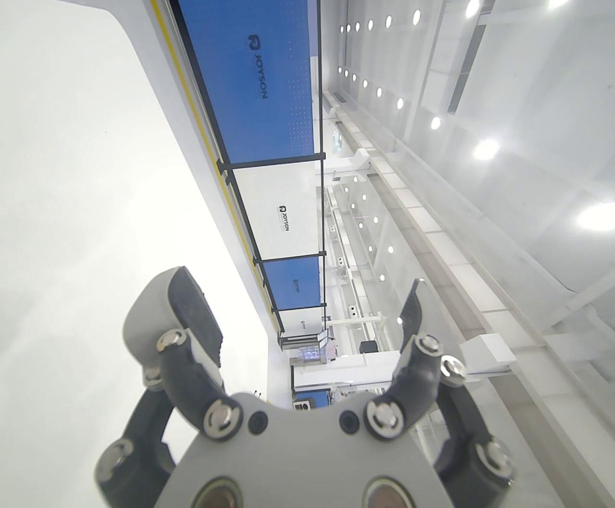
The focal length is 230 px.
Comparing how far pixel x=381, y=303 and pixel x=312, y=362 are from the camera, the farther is pixel x=381, y=303.
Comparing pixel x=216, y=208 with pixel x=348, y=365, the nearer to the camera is pixel x=216, y=208.
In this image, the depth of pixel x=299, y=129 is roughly 1.91 m.
